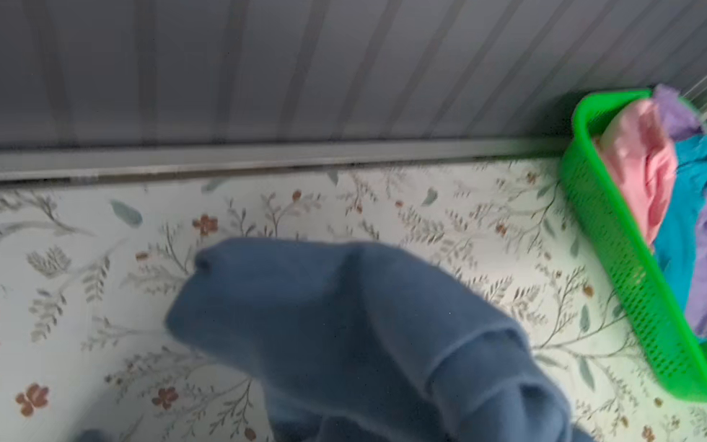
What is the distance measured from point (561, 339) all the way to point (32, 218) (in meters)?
0.476

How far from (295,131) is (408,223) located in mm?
147

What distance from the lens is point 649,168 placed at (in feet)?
1.599

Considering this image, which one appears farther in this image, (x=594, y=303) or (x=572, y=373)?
(x=594, y=303)

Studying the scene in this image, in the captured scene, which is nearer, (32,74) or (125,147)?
(32,74)

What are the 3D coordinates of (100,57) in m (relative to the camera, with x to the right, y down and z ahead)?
(-0.176, -0.115, 0.401)

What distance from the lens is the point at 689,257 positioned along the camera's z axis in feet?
1.646

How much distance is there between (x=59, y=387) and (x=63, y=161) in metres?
0.171

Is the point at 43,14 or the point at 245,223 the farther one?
the point at 245,223

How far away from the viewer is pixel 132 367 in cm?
41.9

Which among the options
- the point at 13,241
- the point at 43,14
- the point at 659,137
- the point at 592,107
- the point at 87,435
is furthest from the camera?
the point at 592,107

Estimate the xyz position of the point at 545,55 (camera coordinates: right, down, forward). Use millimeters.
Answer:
(206, -167, 482)

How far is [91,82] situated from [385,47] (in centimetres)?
22.5

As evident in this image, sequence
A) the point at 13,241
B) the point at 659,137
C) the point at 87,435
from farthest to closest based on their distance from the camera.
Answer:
the point at 659,137, the point at 13,241, the point at 87,435

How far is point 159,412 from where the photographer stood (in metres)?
0.412

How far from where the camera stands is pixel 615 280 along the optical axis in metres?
0.536

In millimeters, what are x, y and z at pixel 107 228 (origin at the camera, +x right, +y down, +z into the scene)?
(-182, 0, 451)

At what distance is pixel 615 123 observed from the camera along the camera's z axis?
0.535m

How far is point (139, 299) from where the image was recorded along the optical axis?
43.8 cm

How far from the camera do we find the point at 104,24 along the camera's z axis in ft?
1.222

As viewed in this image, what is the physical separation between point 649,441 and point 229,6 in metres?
0.554

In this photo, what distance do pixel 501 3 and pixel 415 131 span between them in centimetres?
20.1

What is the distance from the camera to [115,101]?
0.448 meters
